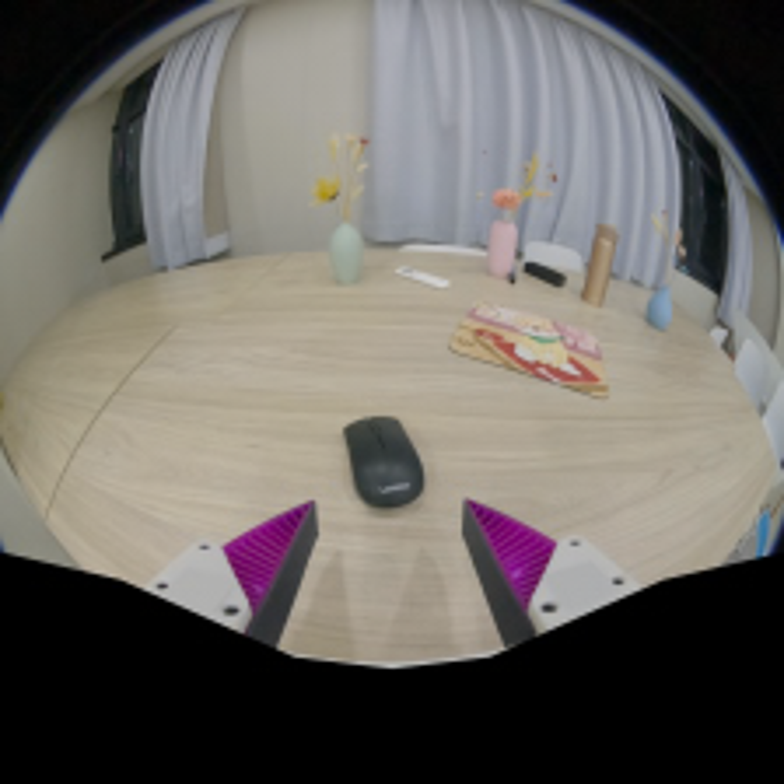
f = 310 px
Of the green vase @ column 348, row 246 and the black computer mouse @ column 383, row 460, the black computer mouse is less tall.
